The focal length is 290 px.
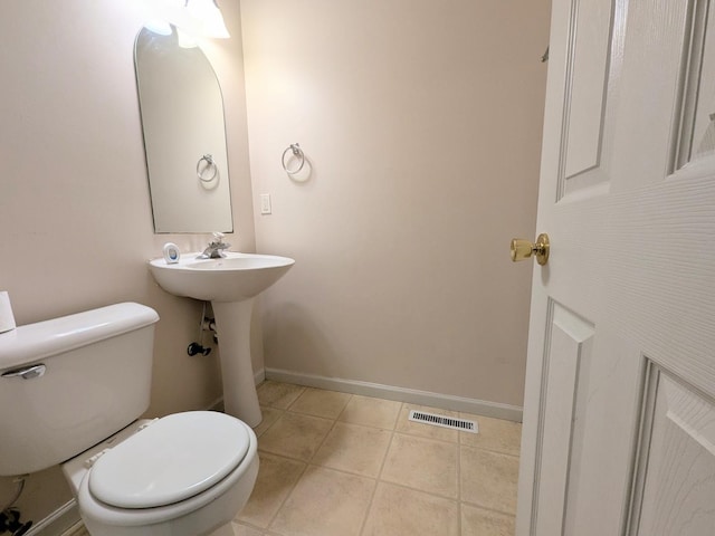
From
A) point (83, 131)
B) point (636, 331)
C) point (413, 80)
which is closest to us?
point (636, 331)

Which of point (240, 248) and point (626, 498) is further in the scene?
point (240, 248)

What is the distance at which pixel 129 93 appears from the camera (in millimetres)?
1071

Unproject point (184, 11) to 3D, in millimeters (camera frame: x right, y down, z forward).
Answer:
(-750, -1114, 1251)

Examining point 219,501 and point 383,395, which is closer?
point 219,501

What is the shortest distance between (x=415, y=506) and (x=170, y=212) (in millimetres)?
1517

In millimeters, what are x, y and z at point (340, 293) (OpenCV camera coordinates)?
(-100, 145, 1655)

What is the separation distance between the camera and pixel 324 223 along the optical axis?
1614 millimetres

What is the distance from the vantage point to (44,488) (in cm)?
88

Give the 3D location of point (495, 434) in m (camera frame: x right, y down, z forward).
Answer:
(0.66, 0.80, 1.38)

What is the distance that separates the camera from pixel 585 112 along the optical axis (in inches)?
18.0

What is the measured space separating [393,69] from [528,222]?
3.19 feet

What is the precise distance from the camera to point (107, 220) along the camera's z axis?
101 cm

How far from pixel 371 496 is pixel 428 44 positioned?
76.0 inches

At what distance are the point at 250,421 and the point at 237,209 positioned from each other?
112cm

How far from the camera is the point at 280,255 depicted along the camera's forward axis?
173 cm

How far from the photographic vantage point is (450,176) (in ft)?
4.57

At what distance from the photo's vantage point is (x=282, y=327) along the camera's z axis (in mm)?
1807

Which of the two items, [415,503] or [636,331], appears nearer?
[636,331]

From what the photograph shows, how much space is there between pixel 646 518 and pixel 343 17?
1.91 metres

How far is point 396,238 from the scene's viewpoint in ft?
4.98

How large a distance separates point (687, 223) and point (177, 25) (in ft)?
5.81

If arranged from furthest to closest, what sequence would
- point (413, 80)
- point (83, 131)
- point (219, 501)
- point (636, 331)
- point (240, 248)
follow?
point (240, 248), point (413, 80), point (83, 131), point (219, 501), point (636, 331)
